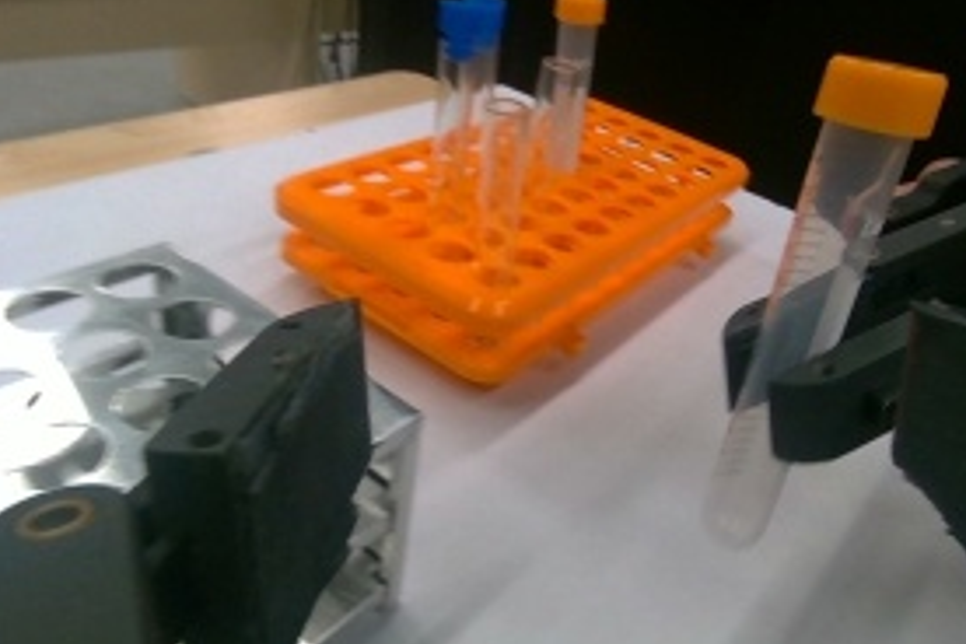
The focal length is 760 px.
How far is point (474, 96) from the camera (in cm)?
29.9
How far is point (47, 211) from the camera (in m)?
0.35
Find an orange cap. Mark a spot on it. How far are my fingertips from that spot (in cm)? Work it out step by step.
Where the fingertips would meet: pixel (623, 349), depth ≈ 11.2 cm
Orange cap: pixel (880, 96), depth ≈ 13.6 cm
Forward = object depth − fingertip depth = 13.6 − 11.2 = 2.4 cm
Right of the fingertips ≈ 4.8 cm
Down from the fingertips ≈ -4.5 cm
Distance = √(forward² + right² + down²) = √(2.4² + 4.8² + (-4.5)²) = 7.0 cm
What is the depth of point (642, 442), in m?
0.30
